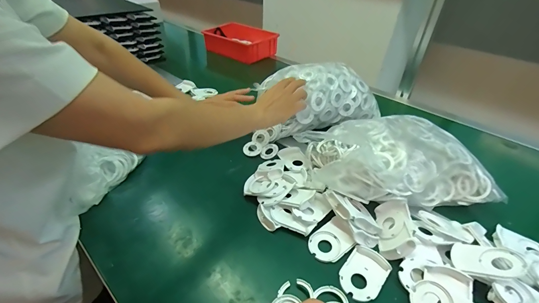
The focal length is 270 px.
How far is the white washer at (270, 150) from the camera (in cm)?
64.0
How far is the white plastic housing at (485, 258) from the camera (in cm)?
39.7
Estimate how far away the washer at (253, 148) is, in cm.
65.0
